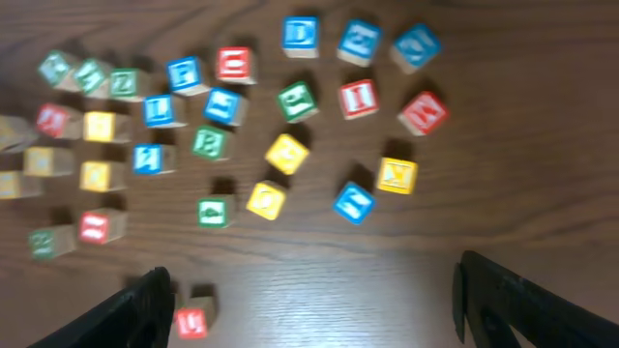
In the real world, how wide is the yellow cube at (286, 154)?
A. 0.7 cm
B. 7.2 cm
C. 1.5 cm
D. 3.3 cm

D.

